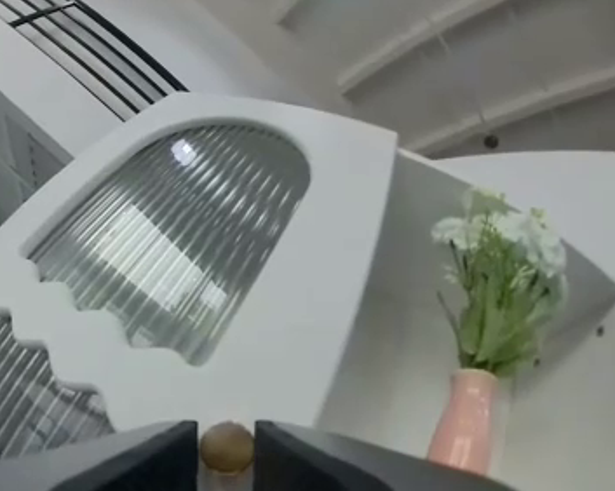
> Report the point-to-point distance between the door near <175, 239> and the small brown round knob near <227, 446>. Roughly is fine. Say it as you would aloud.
one hundred thirty-two millimetres
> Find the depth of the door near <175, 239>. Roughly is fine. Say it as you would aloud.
one hundred sixty-two millimetres
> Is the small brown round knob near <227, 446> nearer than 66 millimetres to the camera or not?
no
